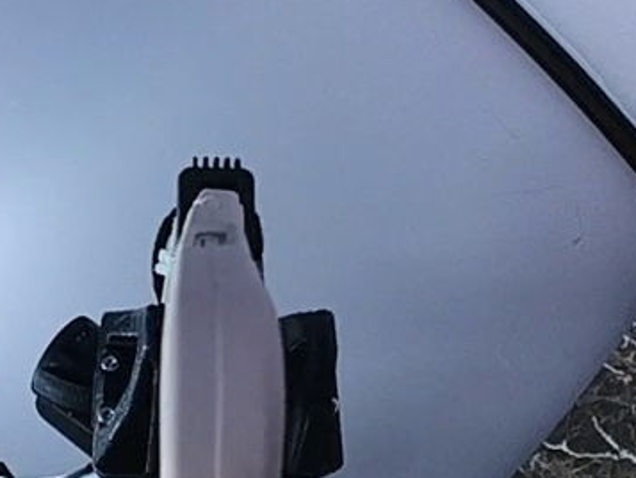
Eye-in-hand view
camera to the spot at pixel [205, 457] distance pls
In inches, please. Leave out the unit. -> 2.4
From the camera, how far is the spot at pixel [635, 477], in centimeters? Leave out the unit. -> 50.6
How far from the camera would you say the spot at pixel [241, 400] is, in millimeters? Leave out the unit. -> 64
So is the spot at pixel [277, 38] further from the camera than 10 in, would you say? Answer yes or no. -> Yes.
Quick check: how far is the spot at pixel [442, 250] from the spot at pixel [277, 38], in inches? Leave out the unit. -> 12.7
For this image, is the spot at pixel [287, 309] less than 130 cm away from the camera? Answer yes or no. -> Yes.
